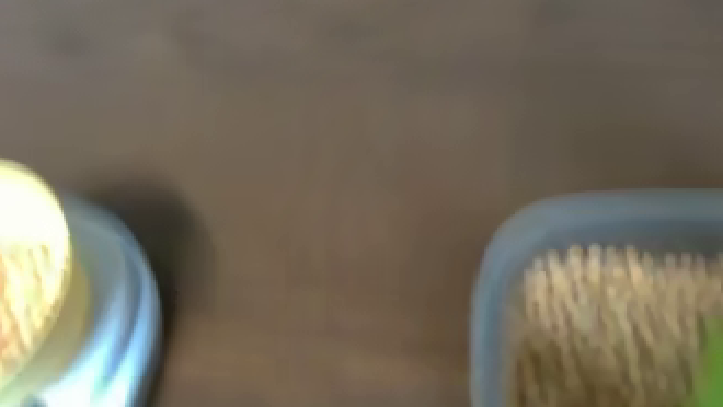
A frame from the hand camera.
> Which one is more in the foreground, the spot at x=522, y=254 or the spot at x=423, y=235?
The spot at x=522, y=254 is nearer the lens.
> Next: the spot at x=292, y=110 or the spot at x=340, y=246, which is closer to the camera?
The spot at x=340, y=246 is nearer the lens.
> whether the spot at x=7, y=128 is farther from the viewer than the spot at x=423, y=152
yes
